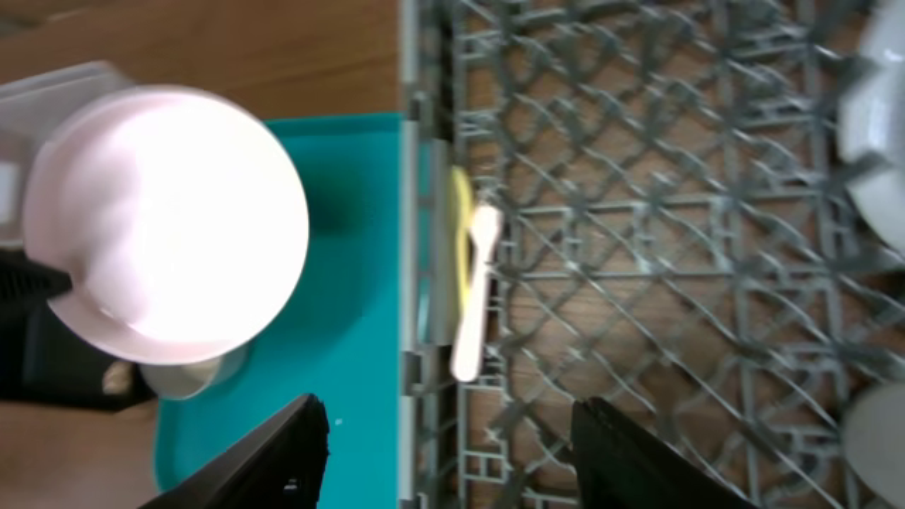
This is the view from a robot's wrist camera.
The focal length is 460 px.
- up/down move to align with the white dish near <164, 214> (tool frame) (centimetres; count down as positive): 4.2
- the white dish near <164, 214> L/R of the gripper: left
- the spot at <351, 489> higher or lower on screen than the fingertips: lower
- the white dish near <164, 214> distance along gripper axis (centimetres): 24.2
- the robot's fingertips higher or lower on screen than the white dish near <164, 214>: lower
